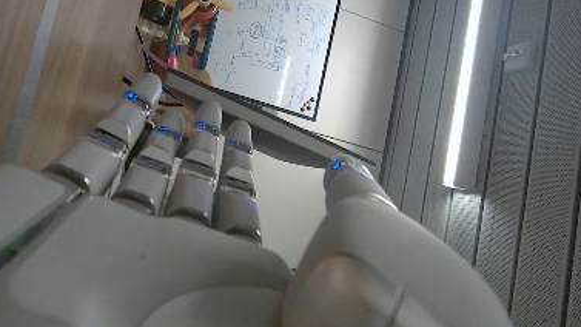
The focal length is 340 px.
Operator: Say the depth of pixel x=533, y=40. (Unit: meters)
Robot: around 1.68 m
Operator: Need the closer of pixel x=50, y=68 and pixel x=521, y=71 to the camera.
Robot: pixel x=50, y=68
Operator: Between pixel x=204, y=148 and pixel x=439, y=97, which is further from where the shot was taken?
Robot: pixel x=439, y=97
Operator: Tell me the distance between the camera and pixel x=523, y=284. (Unit: meters)
Robot: around 1.53 m
Operator: How far away from the viewer does pixel x=449, y=229 sit? (Unit: meters)
Robot: around 1.92 m
